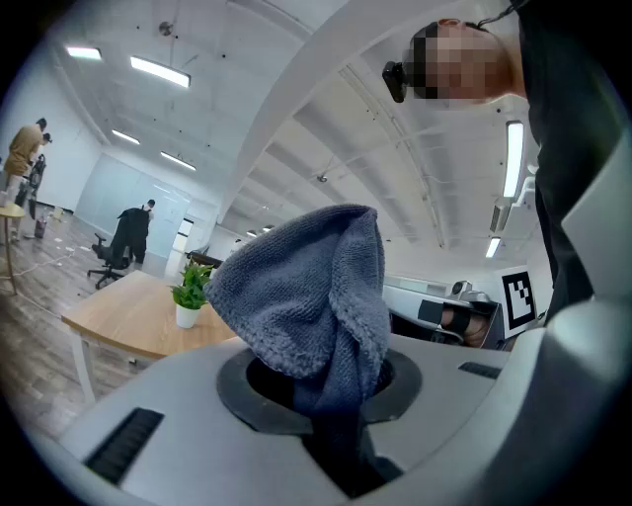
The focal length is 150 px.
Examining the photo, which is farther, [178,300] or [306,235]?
[178,300]

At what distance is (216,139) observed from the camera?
9.199ft

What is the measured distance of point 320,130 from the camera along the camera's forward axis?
208.0cm

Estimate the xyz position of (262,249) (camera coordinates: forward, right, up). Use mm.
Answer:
(81, -29, 1)

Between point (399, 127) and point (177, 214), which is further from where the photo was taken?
point (177, 214)

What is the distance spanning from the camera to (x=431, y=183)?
86.15 inches

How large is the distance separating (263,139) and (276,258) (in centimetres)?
151.1

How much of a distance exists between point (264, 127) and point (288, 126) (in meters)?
1.771

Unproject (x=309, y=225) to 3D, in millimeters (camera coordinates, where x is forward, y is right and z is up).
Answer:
(87, -3, 15)

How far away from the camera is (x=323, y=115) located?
179.7 cm

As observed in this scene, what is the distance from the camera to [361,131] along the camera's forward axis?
1888mm

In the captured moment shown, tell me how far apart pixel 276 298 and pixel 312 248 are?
0.035 m

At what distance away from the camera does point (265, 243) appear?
0.082 m

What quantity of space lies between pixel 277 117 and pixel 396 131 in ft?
5.399

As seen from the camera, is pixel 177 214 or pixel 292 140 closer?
pixel 292 140

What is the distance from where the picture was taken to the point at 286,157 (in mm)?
3041

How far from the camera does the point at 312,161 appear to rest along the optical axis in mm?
3004

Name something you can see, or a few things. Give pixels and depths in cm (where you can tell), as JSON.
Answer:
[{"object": "cloth", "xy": [311, 296]}, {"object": "plant", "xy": [190, 295], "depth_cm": 49.7}]
